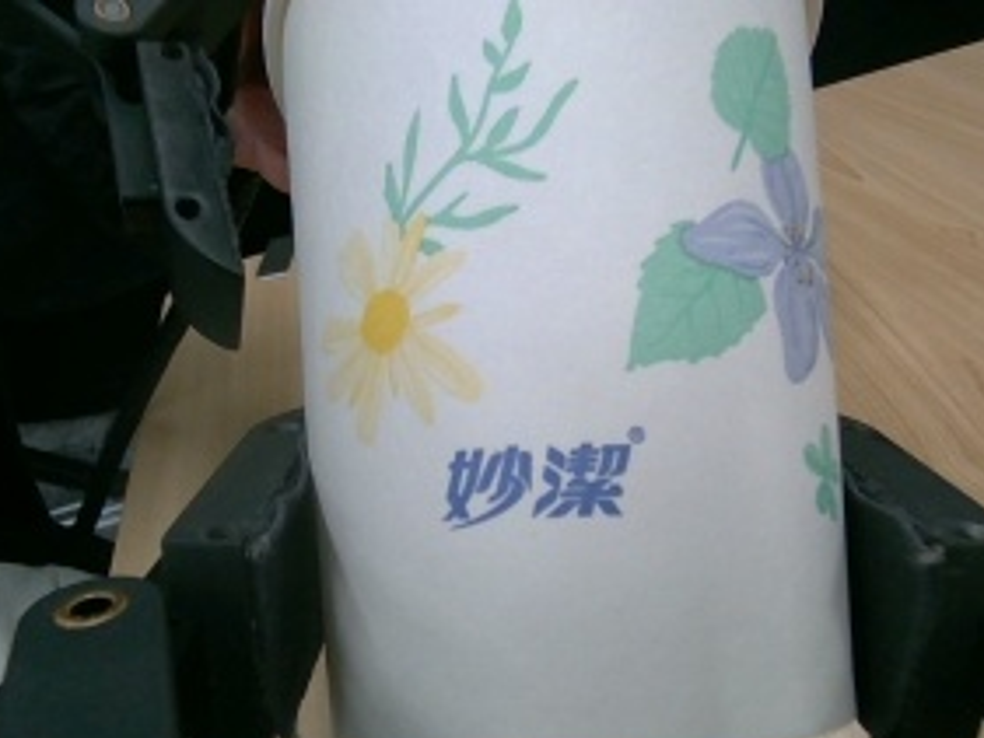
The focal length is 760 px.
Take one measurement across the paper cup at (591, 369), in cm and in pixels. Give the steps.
True size ≈ 5.2 cm
Endpoints: (305, 394), (828, 349)
Apparent size = √((828 - 305)² + (394 - 349)²) = 525 px
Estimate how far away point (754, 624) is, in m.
0.068
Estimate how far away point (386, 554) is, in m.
0.071
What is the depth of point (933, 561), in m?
0.067
